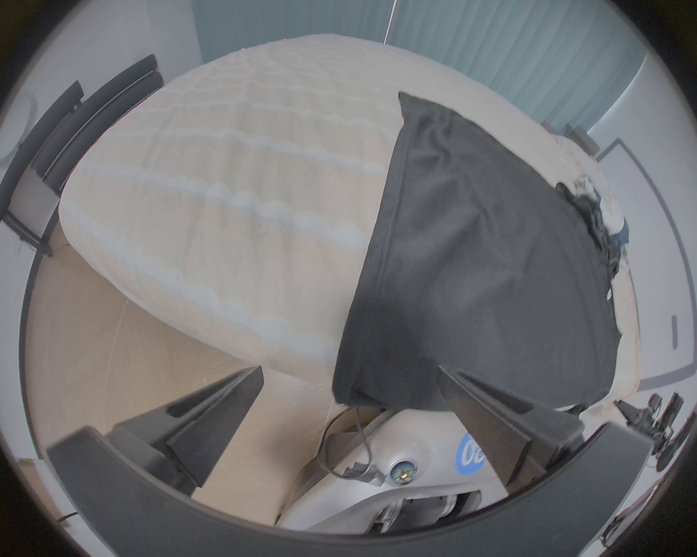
<question>How far does the camera sit from the point at (252, 273)?</question>
<answer>114 mm</answer>
<question>How far from the camera would you say the point at (364, 261) is?</question>
<answer>128 mm</answer>
<question>How far does the camera sit from the point at (347, 331)?</question>
<answer>114 mm</answer>
<question>Please report the distance between the lens and the point at (283, 441).</question>
<answer>402 mm</answer>
